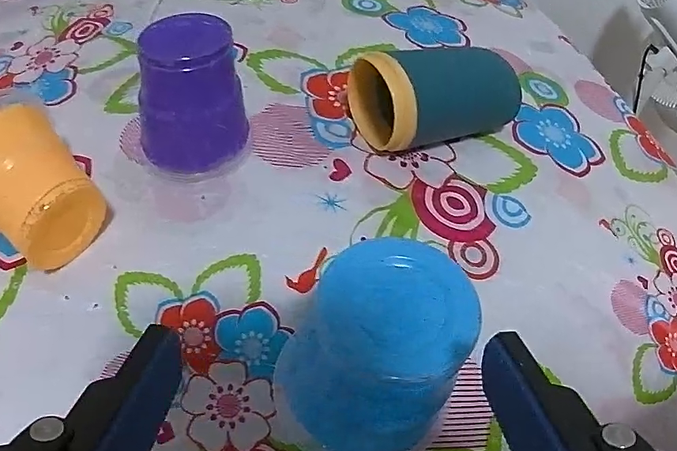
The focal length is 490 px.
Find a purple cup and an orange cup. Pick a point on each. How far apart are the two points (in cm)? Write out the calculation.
Purple cup: pixel (193, 113), depth ≈ 25.4 cm
Orange cup: pixel (13, 167), depth ≈ 20.2 cm
Gap across the image ≈ 8.7 cm
Depth gap = 25.4 - 20.2 = 5.2 cm
Distance = √(gap across the image² + depth gap²) = √(8.7² + 5.2²) = 10.1 cm
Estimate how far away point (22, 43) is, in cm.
38.7
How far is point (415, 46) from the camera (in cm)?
41.7
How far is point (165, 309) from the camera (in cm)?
22.4
